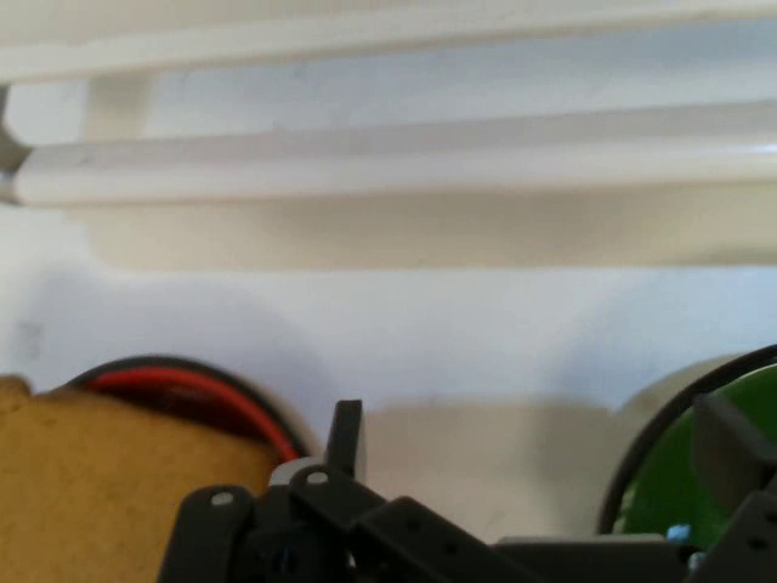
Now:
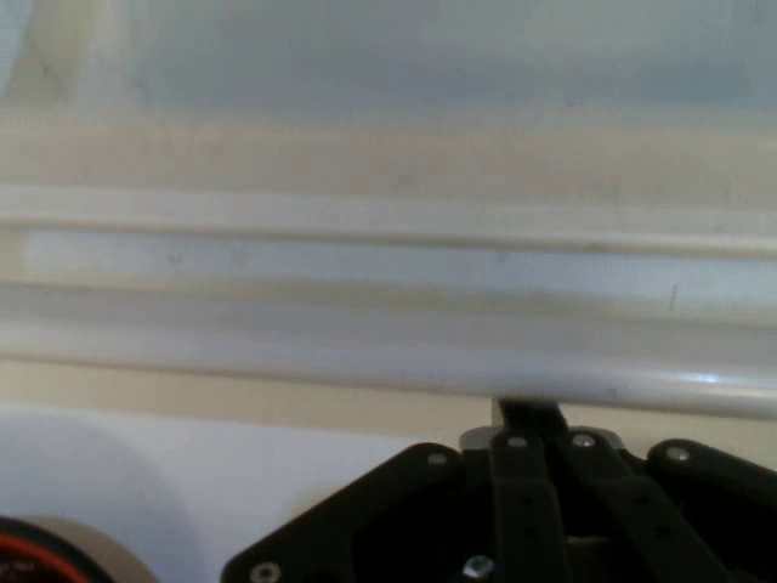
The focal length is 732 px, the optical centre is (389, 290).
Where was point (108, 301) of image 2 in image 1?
[250, 142]
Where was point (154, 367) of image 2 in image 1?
[297, 195]
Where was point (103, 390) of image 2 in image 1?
[232, 254]
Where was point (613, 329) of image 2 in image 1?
[719, 114]
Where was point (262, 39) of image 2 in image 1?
out of view
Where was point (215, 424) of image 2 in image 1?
[334, 275]
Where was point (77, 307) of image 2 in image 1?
[224, 150]
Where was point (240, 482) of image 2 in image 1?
[363, 324]
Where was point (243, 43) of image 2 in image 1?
out of view
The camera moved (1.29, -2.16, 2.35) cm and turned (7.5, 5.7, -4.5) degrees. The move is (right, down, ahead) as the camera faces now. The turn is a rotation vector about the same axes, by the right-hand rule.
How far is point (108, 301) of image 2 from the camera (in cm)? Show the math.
In image 1: (250, 142)
Lens distortion: small
Without the rotation = (250, 142) rotated by (-7.5, -5.7, 4.5) degrees = (185, 224)
Shift in x = 185 − 108 = 77 px
Pixels from centre = 185 − 389 = -204 px
Depth = (focal length × move right − pixels from centre × move ahead) ÷ shift = (732 × 1.29 − (-204) × 2.35) ÷ 77 = (944.28 − (-479.4)) ÷ 77 = 1423.68 ÷ 77 = 18.5 cm
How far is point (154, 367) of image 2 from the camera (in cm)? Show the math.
In image 1: (297, 195)
Lens distortion: small
Without the rotation = (297, 195) rotated by (-7.5, -5.7, 4.5) degrees = (227, 281)
Shift in y = 281 − 367 = -86 px
Pixels from centre = 281 − 290 = -9 px
Depth = (focal length × move down − pixels from centre × move ahead) ÷ shift = (732 × (-2.16) − (-9) × 2.35) ÷ (-86) = (-1581.12 − (-21.15)) ÷ (-86) = -1559.97 ÷ (-86) = 18.1 cm
